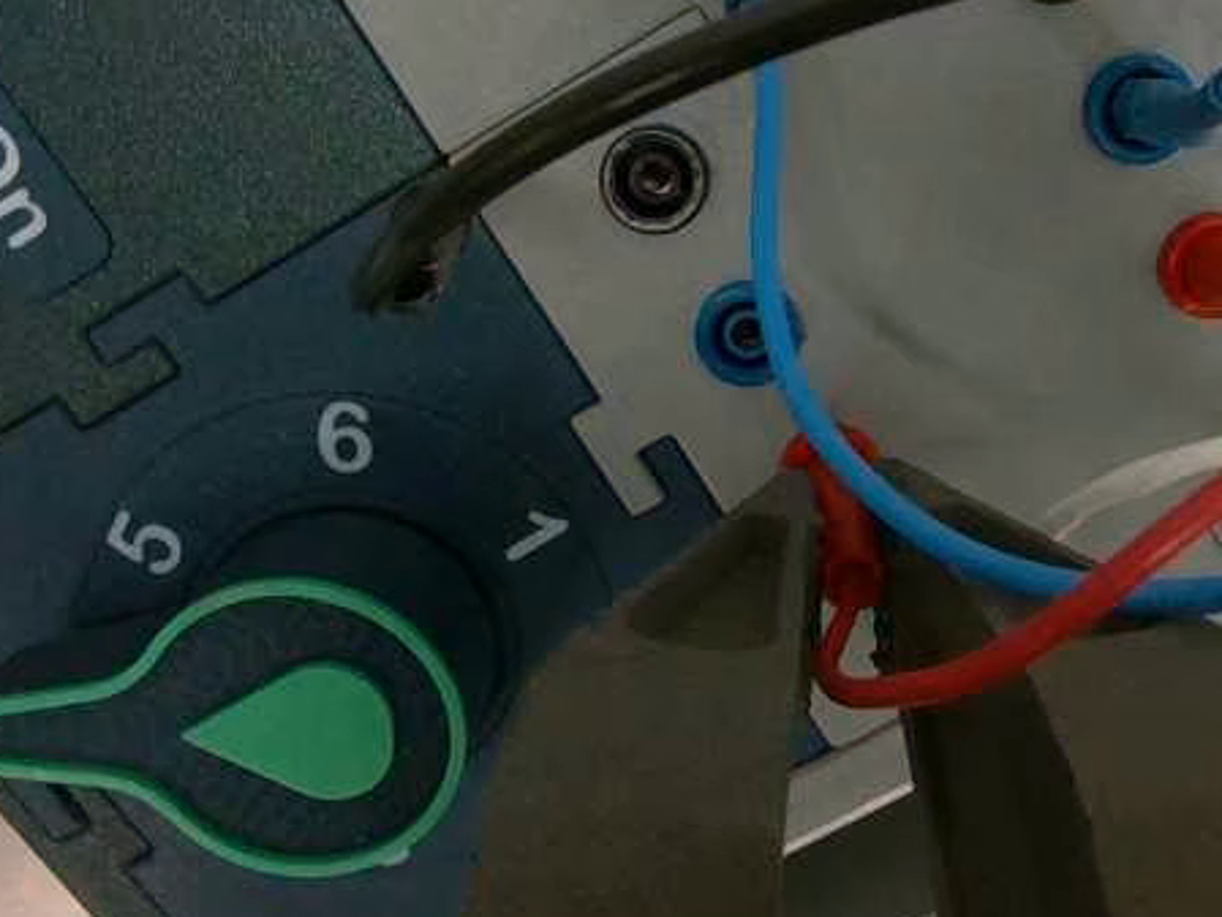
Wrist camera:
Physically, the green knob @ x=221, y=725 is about 5.5 cm in length.
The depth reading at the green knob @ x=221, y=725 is 13.9 cm.
